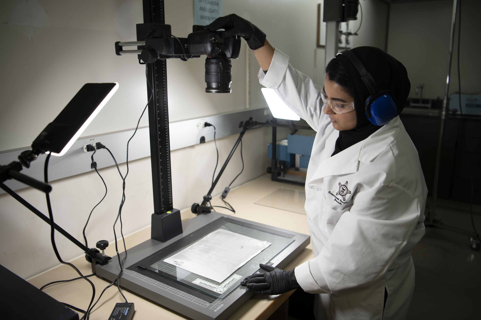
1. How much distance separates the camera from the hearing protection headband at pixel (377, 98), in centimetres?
about 106.7 cm
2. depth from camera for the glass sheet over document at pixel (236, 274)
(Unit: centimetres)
about 125.5 cm
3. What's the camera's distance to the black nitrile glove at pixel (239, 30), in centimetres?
about 126.6 cm
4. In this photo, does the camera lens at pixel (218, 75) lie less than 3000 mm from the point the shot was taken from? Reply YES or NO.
YES
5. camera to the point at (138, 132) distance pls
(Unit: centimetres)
about 153.9 cm
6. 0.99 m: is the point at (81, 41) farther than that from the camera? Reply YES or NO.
YES
